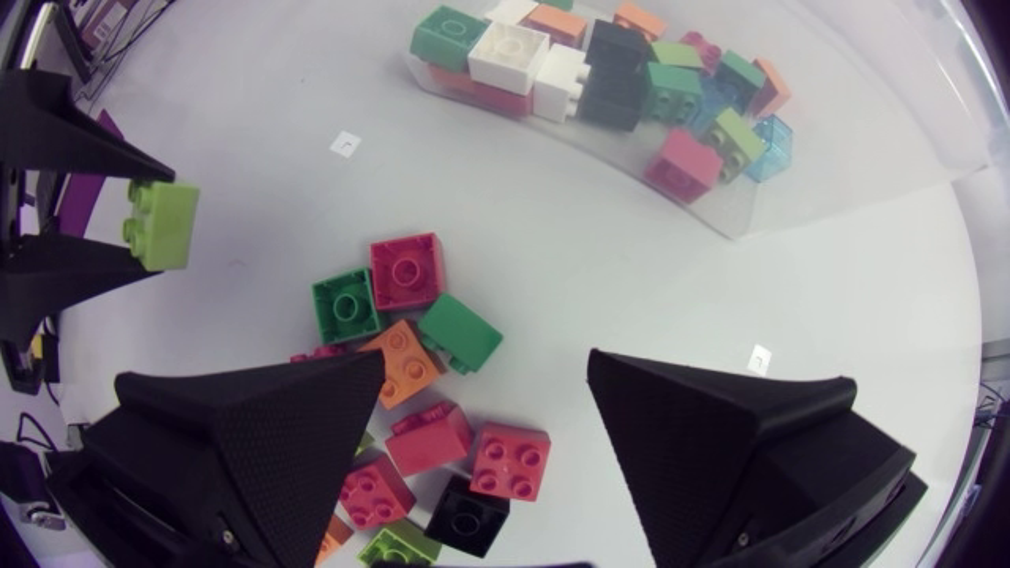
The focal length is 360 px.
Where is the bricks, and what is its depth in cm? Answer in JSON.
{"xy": [426, 341], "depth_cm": 14.8}
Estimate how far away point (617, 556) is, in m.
0.14
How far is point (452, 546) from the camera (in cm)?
13.1
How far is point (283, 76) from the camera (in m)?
0.22
